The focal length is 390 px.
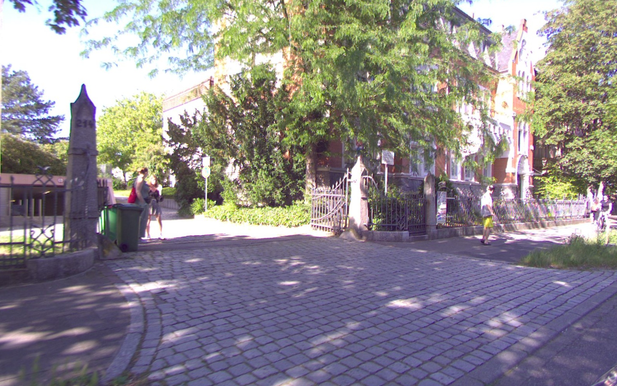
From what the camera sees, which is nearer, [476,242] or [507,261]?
[507,261]

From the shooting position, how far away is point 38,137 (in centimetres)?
4199

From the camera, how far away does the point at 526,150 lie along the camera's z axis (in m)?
31.2

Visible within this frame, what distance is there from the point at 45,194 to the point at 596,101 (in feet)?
112

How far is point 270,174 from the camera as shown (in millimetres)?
16132

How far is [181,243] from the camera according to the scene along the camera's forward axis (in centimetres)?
857

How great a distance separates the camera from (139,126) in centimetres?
5738

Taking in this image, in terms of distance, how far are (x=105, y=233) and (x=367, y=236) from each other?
694 centimetres

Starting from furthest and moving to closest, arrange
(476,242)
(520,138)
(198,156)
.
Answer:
(520,138) > (198,156) > (476,242)

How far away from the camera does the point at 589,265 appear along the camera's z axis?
8991 mm

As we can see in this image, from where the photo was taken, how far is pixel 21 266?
5.07m

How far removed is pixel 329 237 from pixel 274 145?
5.76 m

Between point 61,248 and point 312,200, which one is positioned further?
point 312,200

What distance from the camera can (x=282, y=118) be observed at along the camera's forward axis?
14299 mm

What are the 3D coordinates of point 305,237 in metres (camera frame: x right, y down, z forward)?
(-0.09, 1.17, 10.71)

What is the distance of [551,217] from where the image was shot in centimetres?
2145

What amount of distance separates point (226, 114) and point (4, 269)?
11681 mm

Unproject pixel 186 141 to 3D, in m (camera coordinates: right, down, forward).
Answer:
(-6.39, -2.60, 19.92)

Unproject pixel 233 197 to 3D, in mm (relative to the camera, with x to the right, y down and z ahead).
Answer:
(-3438, 187, 17390)

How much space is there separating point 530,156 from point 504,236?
21250 millimetres

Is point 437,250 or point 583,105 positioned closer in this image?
point 437,250

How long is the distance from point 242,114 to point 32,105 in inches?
1341

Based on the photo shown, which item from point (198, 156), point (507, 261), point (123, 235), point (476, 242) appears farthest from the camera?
point (198, 156)
